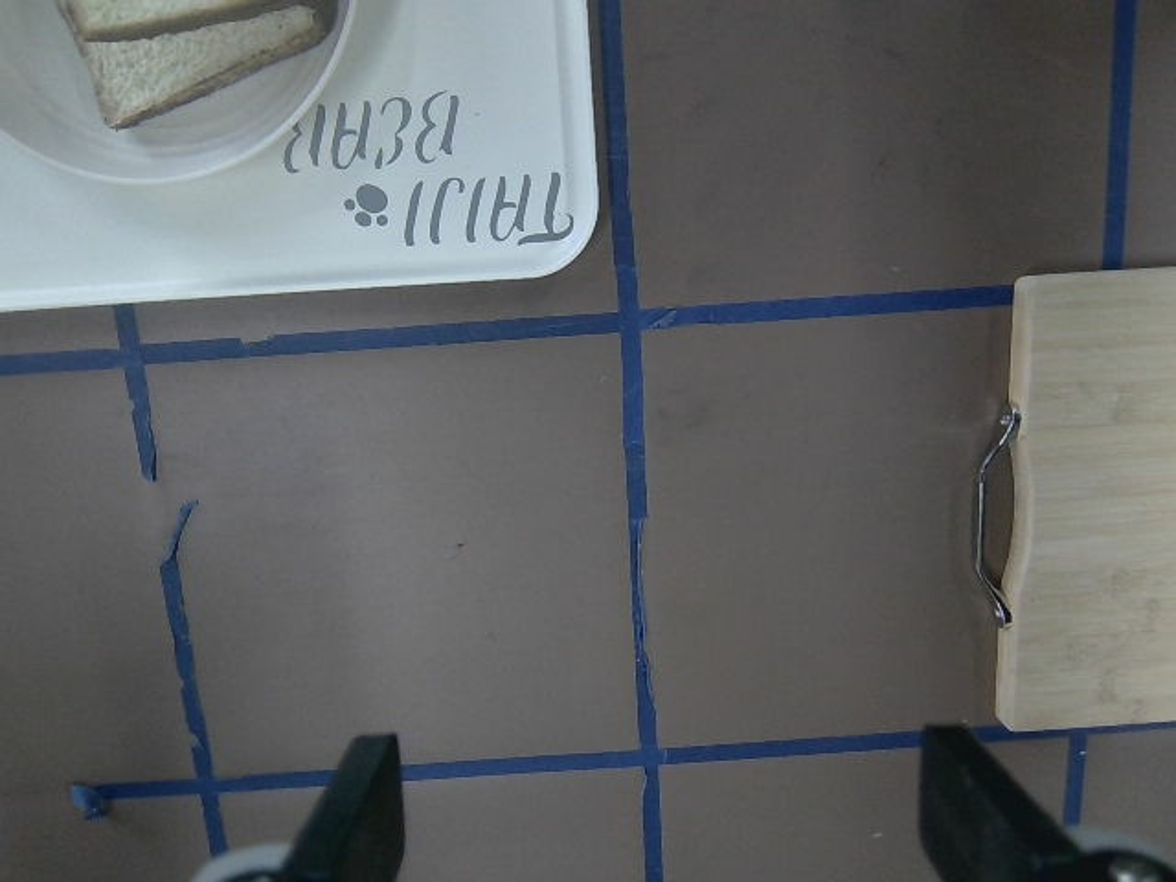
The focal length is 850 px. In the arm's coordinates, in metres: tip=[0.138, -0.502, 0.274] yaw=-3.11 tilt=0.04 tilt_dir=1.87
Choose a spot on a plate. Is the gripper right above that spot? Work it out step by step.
Plate: at (50, 118)
Spot straight below the gripper: (610, 470)
Offset right in the image ≈ -0.258 m
Offset up in the image ≈ 0.177 m
Image right, in the arm's axes = (cos(yaw), sin(yaw)) = (cos(-3.11), sin(-3.11)) = (-1.000, -0.032)
Image up, in the arm's axes = (-sin(yaw), cos(yaw)) = (0.032, -1.000)
Move = offset right × image right + offset up × image up = -0.258 × (-1.000, -0.032) + 0.177 × (0.032, -1.000) = (0.264, -0.169) m
Target = tip + move = (0.138, -0.502) + (0.264, -0.169) = (0.402, -0.671) m
Distance to move = √(0.264² + (-0.169)²) = 0.313 m
Lined up (within 0.02 m)? 0.313 ≥ 0.02, so no
